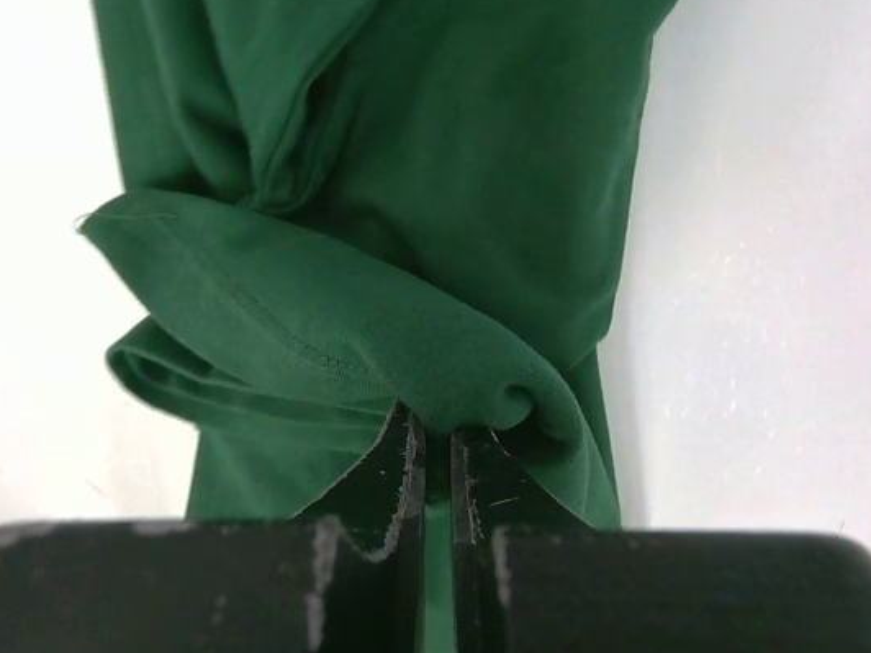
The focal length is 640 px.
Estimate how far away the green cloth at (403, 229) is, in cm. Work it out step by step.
True size ~ 15.0 cm
Opposite edges: (82, 228), (624, 231)
Apparent size = sqrt((624 - 82)**2 + (231 - 228)**2) = 542 px
Depth = focal length * true size / apparent size = 640 * 15.0 / 542 = 17.7 cm
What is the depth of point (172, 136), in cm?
19.6
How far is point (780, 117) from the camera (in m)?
0.18
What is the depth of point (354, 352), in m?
0.14
